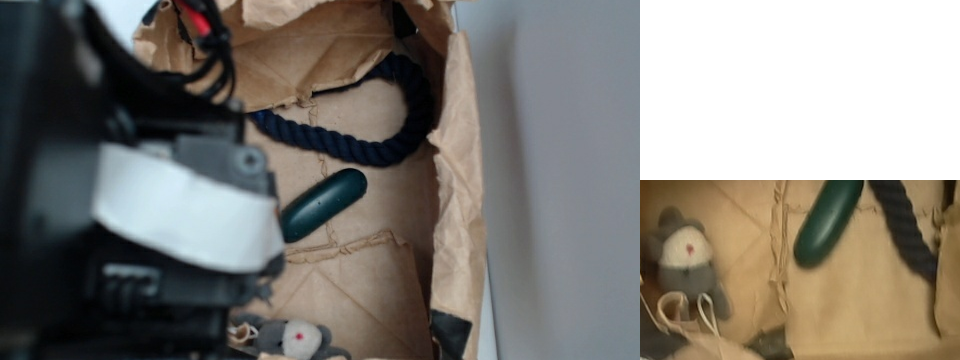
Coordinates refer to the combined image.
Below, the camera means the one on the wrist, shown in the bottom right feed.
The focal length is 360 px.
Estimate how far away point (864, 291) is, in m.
0.244
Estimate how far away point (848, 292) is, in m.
0.245
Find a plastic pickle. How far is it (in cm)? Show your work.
Pixel: (830, 215)
Endpoints: (811, 206), (846, 225)
Size in pixels = sqrt((846 - 811)^2 + (225 - 206)^2) = 40 px
True size ≈ 2.6 cm
Depth = focal length * true size / size in pixels = 360 * 2.6 / 40 = 23.4 cm
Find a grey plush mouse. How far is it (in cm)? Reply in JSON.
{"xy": [688, 262], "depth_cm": 20.0}
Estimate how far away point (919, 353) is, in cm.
23.9
